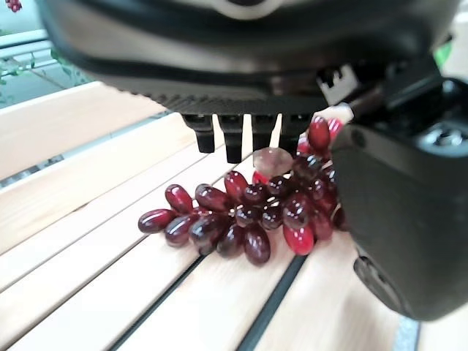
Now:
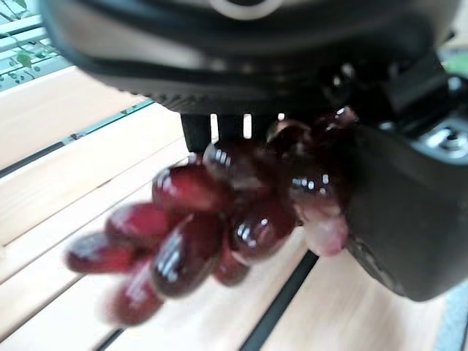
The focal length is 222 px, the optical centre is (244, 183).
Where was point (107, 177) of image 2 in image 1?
[83, 201]
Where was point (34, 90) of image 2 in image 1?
[17, 113]
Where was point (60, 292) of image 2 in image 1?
[37, 319]
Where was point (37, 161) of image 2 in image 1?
[14, 183]
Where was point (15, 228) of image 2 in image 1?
out of view
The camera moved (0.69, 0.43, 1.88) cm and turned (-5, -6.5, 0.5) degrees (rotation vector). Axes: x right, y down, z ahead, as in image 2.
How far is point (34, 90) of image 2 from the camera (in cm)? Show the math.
Match in image 1: (17, 113)
Lens distortion: small
Without the rotation = (17, 113) rotated by (5, 6.5, -0.5) degrees = (57, 101)
Shift in x = 57 - 34 = 23 px
Pixels from centre = 57 - 244 = -187 px
Depth = (focal length * move right - pixels from centre * move ahead) / shift = (222 * 0.69 - (-187) * 1.88) / 23 = (153.18 - (-351.56)) / 23 = 504.74 / 23 = 21.9 cm
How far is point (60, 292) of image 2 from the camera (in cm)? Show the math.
Match in image 1: (37, 319)
Lens distortion: small
Without the rotation = (37, 319) rotated by (5, 6.5, -0.5) degrees = (88, 285)
Shift in x = 88 - 60 = 28 px
Pixels from centre = 88 - 244 = -156 px
Depth = (focal length * move right - pixels from centre * move ahead) / shift = (222 * 0.69 - (-156) * 1.88) / 28 = (153.18 - (-293.28)) / 28 = 446.46 / 28 = 15.9 cm
